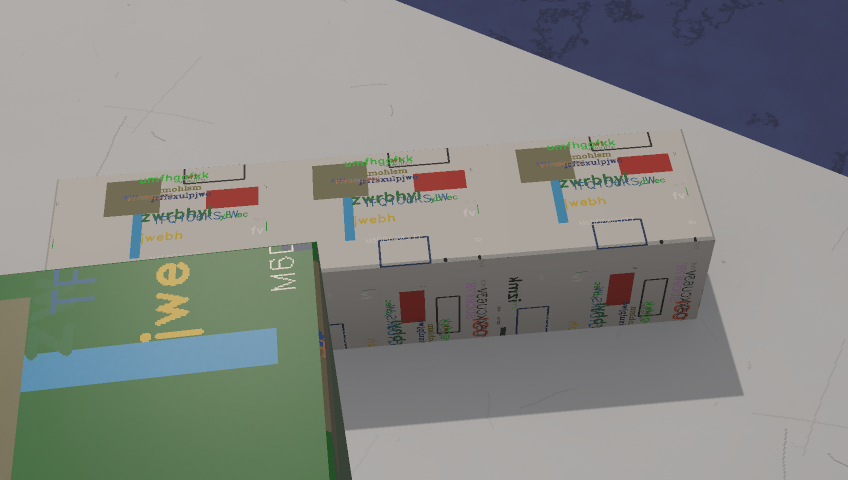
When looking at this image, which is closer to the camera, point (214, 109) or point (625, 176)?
point (625, 176)

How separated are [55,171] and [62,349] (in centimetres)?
26.3

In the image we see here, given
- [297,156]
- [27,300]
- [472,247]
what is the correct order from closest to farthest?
[27,300] < [472,247] < [297,156]

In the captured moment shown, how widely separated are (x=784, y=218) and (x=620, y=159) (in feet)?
0.24

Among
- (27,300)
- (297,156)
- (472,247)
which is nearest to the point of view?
(27,300)

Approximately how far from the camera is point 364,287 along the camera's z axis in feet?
1.19

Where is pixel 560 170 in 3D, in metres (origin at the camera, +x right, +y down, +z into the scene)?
(0.041, -0.021, 0.377)

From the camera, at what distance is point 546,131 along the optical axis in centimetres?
44.4

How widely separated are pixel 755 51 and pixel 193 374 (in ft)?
5.77

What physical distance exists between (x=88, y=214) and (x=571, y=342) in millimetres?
152

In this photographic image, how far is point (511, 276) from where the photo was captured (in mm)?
364

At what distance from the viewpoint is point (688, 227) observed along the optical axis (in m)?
0.36

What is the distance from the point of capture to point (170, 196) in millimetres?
374

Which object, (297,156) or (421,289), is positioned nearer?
(421,289)

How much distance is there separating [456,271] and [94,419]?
0.19 metres

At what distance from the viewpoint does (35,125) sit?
453mm

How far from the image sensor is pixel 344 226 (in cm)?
36.5

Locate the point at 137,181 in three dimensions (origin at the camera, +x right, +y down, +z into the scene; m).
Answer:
(-0.087, -0.018, 0.378)

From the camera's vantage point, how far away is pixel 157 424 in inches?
7.09

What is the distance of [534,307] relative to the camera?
377 millimetres

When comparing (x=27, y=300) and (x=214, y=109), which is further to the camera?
(x=214, y=109)

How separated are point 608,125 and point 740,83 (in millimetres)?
1416

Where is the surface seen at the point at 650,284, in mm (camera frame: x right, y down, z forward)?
(68, 13, 373)
